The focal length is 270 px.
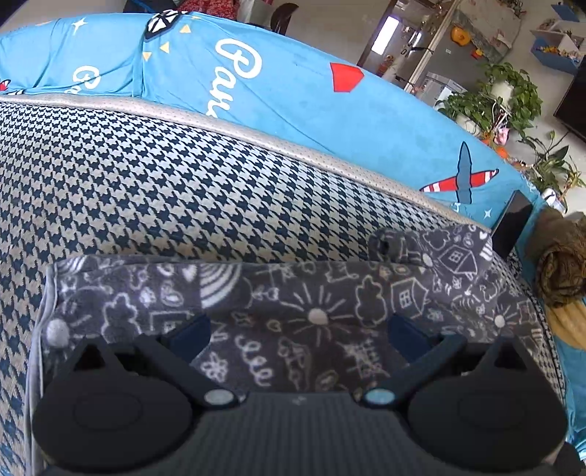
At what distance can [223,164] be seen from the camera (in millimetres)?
329

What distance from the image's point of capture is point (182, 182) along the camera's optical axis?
284 mm

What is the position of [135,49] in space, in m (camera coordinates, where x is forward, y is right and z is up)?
(0.296, -0.272, 0.337)

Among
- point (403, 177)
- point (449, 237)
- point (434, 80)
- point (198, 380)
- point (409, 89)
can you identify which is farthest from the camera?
point (409, 89)

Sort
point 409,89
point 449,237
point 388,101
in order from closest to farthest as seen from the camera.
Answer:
point 449,237 → point 388,101 → point 409,89

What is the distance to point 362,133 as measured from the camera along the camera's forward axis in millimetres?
422

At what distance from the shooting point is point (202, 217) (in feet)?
0.873

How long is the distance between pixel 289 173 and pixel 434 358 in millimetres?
336

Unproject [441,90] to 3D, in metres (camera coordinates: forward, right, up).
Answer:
(1.349, 0.909, 1.042)

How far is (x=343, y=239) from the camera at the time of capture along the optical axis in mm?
322

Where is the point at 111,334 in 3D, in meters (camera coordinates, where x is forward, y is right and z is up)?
(0.135, -0.117, -0.051)

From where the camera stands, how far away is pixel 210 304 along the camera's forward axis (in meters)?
0.190

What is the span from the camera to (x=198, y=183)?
0.956ft

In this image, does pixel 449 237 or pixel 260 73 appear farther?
pixel 260 73

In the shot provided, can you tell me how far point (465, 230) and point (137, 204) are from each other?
1.221ft

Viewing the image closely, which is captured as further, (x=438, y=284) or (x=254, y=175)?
(x=254, y=175)

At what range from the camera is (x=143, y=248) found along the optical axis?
220 mm

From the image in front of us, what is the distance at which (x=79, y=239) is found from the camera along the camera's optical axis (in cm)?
19.6

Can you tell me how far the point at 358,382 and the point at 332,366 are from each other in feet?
0.068

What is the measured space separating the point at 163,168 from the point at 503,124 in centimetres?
167.8

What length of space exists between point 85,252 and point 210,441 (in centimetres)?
23.3

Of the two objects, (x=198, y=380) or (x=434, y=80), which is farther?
(x=434, y=80)

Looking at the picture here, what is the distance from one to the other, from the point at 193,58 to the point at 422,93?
78.68 inches
